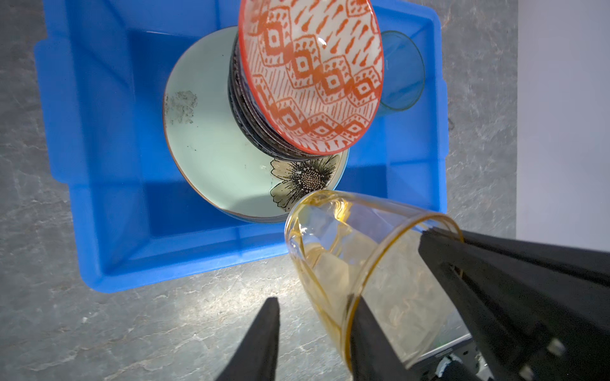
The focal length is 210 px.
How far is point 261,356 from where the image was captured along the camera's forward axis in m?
0.066

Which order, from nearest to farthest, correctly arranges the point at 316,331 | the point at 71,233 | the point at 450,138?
the point at 71,233 < the point at 316,331 < the point at 450,138

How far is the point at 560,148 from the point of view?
43.3cm

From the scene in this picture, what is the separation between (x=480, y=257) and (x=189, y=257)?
0.652 feet

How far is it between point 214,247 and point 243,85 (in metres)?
0.136

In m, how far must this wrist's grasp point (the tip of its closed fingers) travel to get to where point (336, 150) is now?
0.104

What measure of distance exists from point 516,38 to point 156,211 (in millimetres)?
759

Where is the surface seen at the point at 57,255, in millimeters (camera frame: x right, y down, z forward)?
(-259, 66, 221)

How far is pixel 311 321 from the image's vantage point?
0.323m

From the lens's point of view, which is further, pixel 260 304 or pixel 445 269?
pixel 260 304

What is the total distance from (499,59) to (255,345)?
0.655 metres

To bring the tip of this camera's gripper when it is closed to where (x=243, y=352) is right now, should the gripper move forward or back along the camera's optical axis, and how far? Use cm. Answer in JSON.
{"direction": "back", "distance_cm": 3.0}

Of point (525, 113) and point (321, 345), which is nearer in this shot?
point (321, 345)

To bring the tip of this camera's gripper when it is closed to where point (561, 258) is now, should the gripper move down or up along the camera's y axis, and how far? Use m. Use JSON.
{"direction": "up", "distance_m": 0.023}

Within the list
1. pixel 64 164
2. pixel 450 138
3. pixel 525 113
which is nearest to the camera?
pixel 64 164

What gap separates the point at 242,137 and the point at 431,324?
23.0cm

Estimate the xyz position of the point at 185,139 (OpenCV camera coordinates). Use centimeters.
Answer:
(-12.6, -4.6, 21.9)

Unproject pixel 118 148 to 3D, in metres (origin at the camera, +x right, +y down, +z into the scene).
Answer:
(-0.173, -0.033, 0.195)

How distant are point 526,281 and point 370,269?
6.2 cm

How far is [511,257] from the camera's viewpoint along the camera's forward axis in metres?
0.096

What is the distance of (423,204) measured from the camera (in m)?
0.294

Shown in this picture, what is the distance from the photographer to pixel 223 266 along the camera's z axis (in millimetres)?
185

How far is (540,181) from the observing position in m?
0.462

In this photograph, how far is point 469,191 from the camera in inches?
17.27

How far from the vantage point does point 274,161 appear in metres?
0.256

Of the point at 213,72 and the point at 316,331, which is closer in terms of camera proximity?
the point at 213,72

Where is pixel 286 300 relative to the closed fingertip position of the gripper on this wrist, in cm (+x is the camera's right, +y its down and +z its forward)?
(-3.2, 10.0, 21.4)
